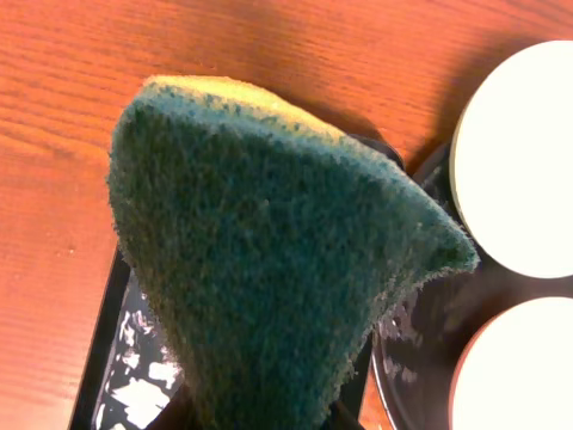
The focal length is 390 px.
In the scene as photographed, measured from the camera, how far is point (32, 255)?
27.0 centimetres

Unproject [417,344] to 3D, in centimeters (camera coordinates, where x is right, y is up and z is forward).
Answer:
(10.5, -10.5, 32.1)

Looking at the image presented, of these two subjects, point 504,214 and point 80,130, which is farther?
point 504,214

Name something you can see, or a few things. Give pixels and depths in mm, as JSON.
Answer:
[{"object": "small rectangular black tray", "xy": [128, 370], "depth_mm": 272}]

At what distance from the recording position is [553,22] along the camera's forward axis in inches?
14.93

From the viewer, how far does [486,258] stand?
0.340 meters

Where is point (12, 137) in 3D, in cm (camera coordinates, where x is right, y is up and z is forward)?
(-20.6, 5.8, 27.4)

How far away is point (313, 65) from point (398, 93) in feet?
0.255

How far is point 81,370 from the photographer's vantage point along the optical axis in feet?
0.886

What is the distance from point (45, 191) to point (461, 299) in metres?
0.340

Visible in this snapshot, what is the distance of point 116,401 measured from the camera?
0.880ft

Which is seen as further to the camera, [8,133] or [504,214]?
[504,214]

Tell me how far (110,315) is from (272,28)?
26.2 cm

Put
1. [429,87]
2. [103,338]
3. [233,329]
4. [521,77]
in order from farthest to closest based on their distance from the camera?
[429,87], [521,77], [103,338], [233,329]

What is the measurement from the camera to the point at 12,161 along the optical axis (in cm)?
27.2

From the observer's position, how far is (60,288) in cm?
27.2

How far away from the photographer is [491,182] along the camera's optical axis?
32.2 cm

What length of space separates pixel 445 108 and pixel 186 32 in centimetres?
23.0
